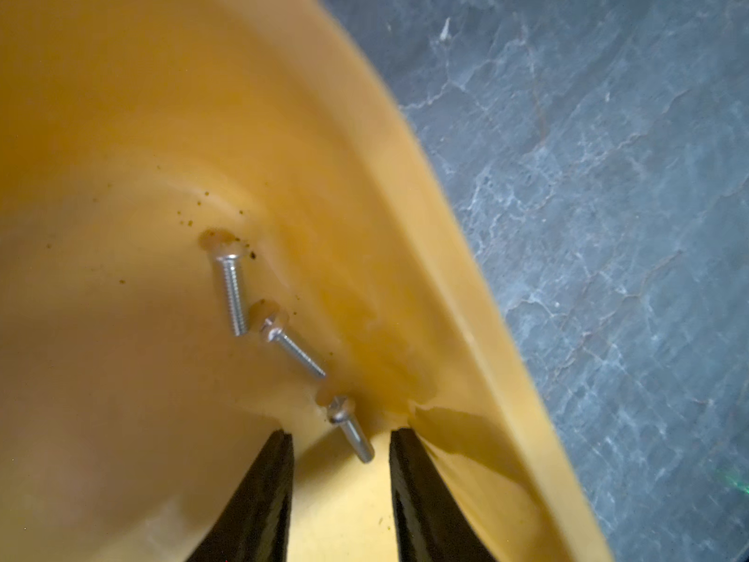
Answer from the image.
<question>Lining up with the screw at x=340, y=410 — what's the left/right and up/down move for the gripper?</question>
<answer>0.2 cm right, 0.7 cm up.</answer>
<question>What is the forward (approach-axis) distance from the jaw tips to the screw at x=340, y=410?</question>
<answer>About 0.8 cm.</answer>
